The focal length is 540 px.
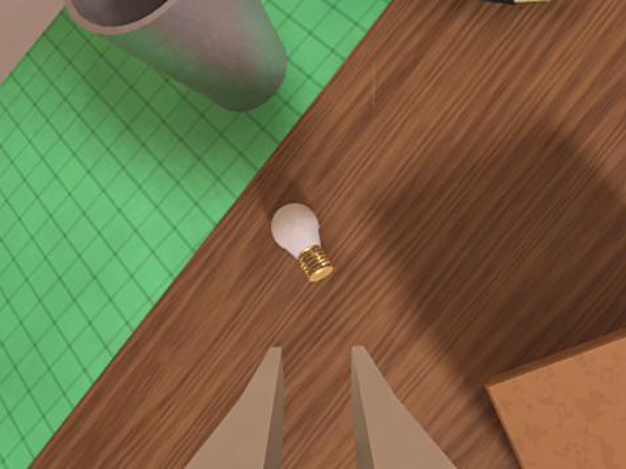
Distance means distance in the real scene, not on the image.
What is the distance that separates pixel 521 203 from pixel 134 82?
21.7 centimetres

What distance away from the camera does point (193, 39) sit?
20.3cm

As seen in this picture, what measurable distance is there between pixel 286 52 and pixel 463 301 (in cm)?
15.0

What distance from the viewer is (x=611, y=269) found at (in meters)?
0.200

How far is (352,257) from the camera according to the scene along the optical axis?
0.237 m

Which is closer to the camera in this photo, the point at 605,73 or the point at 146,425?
the point at 605,73

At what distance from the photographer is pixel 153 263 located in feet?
0.900

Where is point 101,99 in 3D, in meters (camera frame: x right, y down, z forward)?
(-0.123, -0.078, 0.310)

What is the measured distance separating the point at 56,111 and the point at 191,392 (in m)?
0.190

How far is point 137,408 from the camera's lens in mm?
260

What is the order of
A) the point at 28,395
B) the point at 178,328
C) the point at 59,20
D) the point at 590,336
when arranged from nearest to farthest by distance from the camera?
1. the point at 590,336
2. the point at 178,328
3. the point at 28,395
4. the point at 59,20

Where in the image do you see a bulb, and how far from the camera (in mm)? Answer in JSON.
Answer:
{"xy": [301, 239], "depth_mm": 228}

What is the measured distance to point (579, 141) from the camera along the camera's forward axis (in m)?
0.213

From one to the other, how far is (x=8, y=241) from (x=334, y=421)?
0.220 meters

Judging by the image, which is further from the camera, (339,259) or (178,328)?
(178,328)

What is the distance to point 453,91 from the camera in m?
0.236

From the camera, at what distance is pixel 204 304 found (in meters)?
0.259

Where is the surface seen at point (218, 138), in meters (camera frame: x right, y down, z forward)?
(-0.049, -0.049, 0.276)

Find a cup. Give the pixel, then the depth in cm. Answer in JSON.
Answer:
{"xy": [196, 43], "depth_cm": 20.6}
